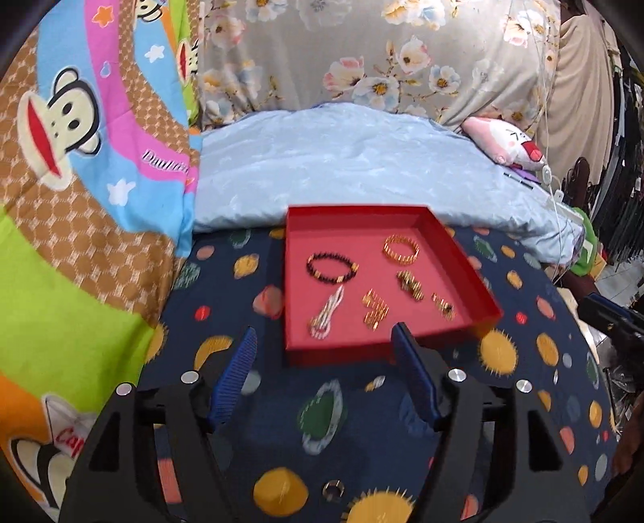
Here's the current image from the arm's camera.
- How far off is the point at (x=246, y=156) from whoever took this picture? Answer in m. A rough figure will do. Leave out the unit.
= 0.56
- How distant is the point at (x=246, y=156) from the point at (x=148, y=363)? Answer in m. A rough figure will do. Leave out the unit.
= 0.51
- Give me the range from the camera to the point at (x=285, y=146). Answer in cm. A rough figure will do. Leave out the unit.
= 64
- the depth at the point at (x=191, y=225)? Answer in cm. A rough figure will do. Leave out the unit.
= 36
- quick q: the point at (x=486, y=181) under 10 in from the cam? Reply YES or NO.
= NO
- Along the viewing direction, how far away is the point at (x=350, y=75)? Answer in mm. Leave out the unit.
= 843
